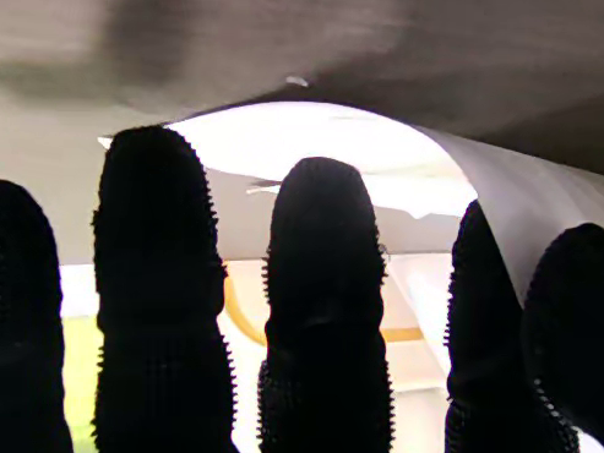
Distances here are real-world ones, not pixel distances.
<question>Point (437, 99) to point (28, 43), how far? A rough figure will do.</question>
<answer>3 inches.</answer>
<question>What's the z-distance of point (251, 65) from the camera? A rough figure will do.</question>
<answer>4 inches.</answer>
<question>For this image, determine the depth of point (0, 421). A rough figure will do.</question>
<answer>3 inches.</answer>
